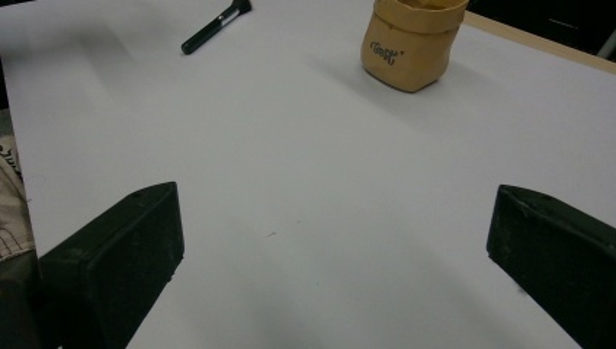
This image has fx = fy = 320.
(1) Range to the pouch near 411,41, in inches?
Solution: It's roughly 10.5 in from the lens.
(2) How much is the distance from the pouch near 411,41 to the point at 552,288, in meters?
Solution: They're about 0.240 m apart.
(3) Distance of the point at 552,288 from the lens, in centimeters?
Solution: Its depth is about 7.3 cm.
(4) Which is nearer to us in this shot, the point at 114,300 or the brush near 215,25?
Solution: It looks like the point at 114,300 is nearer.
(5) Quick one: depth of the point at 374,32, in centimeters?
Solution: About 29.0 cm from the camera.
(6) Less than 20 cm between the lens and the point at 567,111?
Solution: no
